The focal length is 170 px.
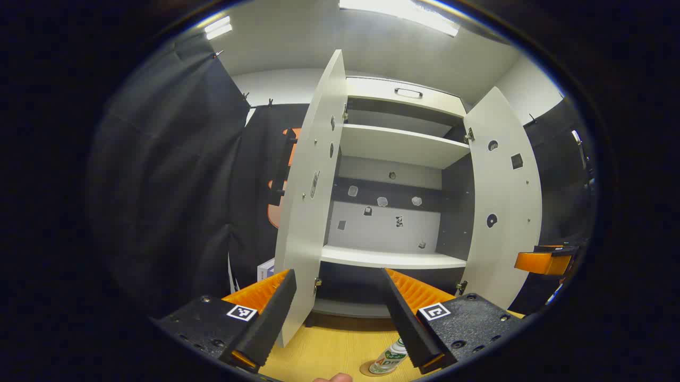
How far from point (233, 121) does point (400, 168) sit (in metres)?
0.972

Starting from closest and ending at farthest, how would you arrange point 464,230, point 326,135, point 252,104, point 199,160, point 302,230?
point 302,230 < point 326,135 < point 464,230 < point 199,160 < point 252,104

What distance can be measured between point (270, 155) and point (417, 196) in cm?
83.6

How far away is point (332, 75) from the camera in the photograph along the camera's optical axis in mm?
276

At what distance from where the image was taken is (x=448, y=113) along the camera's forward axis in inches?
18.48

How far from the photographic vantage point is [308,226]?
28.6cm

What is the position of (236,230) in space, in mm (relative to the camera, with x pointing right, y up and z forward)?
(-548, -226, 779)

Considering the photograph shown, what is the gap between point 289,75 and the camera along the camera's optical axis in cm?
139.1

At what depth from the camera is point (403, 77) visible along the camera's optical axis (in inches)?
54.15

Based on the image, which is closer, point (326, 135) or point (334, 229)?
point (326, 135)

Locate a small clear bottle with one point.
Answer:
(389, 357)

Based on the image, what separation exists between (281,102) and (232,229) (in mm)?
1049

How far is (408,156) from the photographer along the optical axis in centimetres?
65.4

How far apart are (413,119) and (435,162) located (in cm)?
22.9

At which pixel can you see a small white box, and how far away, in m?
(265, 269), 0.438 m

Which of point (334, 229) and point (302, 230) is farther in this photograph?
point (334, 229)

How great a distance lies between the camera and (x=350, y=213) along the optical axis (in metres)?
0.718

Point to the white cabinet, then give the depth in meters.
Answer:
(396,159), 0.711 meters

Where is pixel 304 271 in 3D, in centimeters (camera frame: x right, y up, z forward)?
(-6.2, -16.0, 27.4)

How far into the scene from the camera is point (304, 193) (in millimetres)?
244
